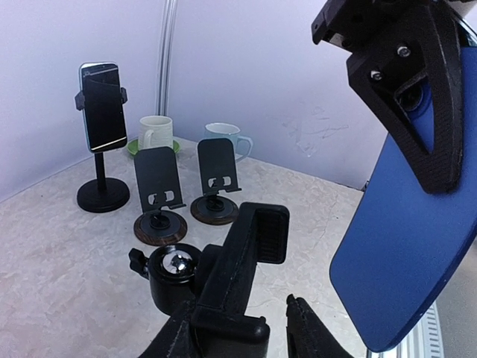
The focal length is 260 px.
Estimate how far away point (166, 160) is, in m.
0.40
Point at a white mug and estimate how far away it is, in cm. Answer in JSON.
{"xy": [154, 127], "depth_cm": 64.4}
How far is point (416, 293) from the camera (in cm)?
8.4
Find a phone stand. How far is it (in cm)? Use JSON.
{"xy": [212, 209], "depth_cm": 49.7}
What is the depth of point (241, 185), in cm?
61.7
